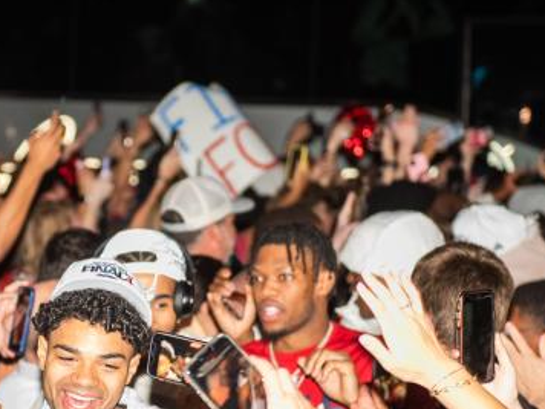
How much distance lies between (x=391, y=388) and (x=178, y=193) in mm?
2984

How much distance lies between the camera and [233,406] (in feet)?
12.8

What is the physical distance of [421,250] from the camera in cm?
767

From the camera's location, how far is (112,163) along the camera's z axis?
49.6 feet

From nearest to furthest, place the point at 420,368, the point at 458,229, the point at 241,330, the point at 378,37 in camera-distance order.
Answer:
1. the point at 420,368
2. the point at 241,330
3. the point at 458,229
4. the point at 378,37

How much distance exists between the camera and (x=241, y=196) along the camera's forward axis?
47.4ft

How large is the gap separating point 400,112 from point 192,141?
534cm

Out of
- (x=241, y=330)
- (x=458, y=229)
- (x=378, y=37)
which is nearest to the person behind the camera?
(x=241, y=330)

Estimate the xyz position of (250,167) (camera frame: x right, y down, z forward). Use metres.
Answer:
(-0.17, -0.28, 12.25)

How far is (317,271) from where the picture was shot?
692cm

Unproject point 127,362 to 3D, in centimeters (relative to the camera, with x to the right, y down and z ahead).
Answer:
(-42, 46, 468)

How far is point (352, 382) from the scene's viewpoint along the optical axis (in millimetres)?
6276

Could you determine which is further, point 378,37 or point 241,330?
point 378,37

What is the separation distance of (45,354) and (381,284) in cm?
112

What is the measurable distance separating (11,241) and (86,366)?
3476 mm

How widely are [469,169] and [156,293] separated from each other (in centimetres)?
836

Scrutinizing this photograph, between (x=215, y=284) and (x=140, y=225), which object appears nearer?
(x=215, y=284)

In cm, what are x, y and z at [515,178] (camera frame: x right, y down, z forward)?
(212, -22, 1436)

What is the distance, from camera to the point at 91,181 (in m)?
12.1

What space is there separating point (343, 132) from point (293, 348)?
7.39 meters

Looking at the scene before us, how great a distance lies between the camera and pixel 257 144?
12403 mm

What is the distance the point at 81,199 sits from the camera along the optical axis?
13458 millimetres
